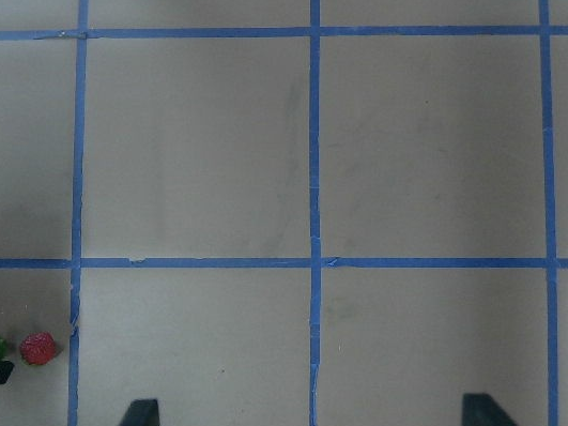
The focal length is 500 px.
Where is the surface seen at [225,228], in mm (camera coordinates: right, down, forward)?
(-59, 16, 500)

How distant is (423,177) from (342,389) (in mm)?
227

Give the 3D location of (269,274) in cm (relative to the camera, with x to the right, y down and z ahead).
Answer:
(-1.5, 6.2, 49.7)

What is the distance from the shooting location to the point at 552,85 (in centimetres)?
51.5

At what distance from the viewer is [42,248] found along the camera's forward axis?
0.50 meters

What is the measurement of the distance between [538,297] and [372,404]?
0.644ft

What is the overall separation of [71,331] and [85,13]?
0.33 meters

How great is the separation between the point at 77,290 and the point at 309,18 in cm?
36.4

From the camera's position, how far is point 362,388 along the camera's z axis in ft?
1.61

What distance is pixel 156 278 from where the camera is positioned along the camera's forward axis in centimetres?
49.5

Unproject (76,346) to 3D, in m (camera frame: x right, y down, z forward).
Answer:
(-0.209, 0.134, 0.489)

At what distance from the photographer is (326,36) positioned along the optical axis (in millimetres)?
516

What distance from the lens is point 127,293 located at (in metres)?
0.49

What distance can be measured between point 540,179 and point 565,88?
9.7 cm

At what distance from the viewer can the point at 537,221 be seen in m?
0.50

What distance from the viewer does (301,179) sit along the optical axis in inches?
19.87

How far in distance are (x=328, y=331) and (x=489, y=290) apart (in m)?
0.17

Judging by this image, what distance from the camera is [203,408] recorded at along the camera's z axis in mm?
486
